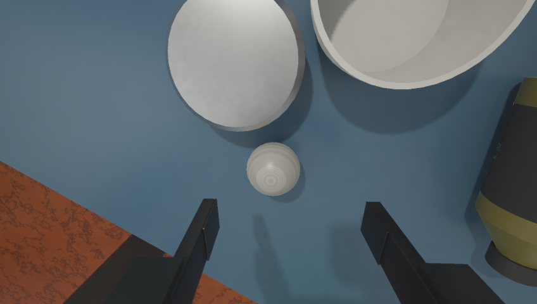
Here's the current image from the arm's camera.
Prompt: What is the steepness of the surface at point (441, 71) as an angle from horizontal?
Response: 86°

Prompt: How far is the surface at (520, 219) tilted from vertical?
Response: 30°

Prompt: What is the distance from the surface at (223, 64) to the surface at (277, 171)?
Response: 7.4 cm

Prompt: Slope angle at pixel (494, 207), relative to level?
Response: 86°

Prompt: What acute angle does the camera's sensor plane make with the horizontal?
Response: 21°

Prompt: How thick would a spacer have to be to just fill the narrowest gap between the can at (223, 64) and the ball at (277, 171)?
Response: 1.5 cm

